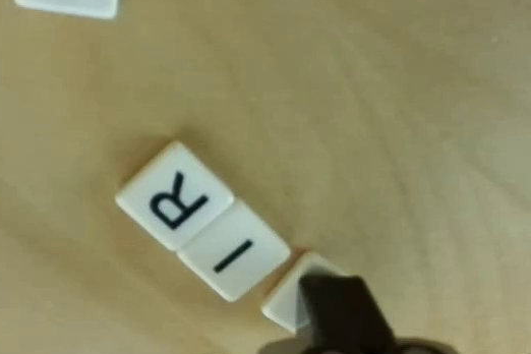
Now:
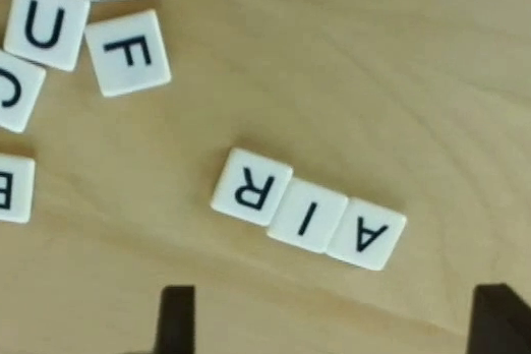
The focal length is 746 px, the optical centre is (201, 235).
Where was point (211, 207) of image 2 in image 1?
[114, 201]
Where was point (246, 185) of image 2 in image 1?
[170, 193]
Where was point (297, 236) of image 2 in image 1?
[211, 272]
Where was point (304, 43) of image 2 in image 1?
[303, 37]
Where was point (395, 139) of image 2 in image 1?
[362, 197]
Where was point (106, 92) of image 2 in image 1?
out of view
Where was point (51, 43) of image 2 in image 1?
out of view
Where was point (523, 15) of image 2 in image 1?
out of view
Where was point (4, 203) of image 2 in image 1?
out of view
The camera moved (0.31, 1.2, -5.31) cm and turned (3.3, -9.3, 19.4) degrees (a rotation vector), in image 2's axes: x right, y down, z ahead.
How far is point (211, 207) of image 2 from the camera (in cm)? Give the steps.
Same point in image 1: (114, 201)
Lens distortion: small
Without the rotation = (114, 201) rotated by (-3.3, 9.3, -19.4) degrees = (234, 254)
Parallax in y = 254 - 207 = 47 px
Pixels from centre = 254 - 235 = 19 px
Depth = (focal length × move down - pixels from centre × move ahead) / parallax = (746 × 1.2 - 19 × (-5.31)) / 47 = (895.2 - (-100.89)) / 47 = 996.09 / 47 = 21.2 cm
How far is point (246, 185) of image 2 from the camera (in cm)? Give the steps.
Same point in image 1: (170, 193)
Lens distortion: small
Without the rotation = (170, 193) rotated by (-3.3, 9.3, -19.4) degrees = (284, 227)
Parallax in y = 227 - 185 = 42 px
Pixels from centre = 227 - 235 = -8 px
Depth = (focal length × move down - pixels from centre × move ahead) / parallax = (746 × 1.2 - (-8) × (-5.31)) / 42 = (895.2 - 42.48) / 42 = 852.72 / 42 = 20.3 cm
